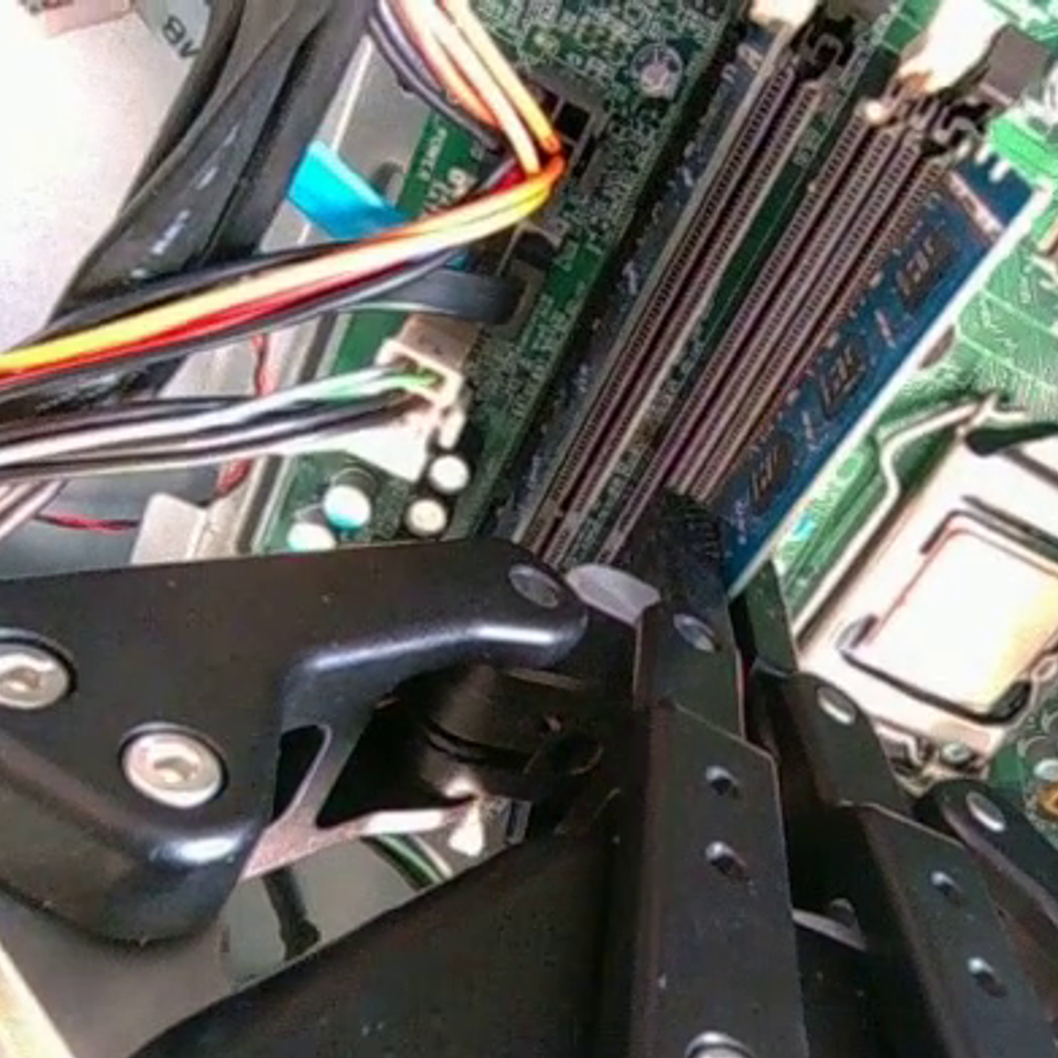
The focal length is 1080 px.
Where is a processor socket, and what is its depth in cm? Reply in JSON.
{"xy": [978, 588], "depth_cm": 18.8}
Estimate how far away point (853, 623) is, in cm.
19.3
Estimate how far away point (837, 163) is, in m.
0.150
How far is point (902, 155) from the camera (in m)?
0.148
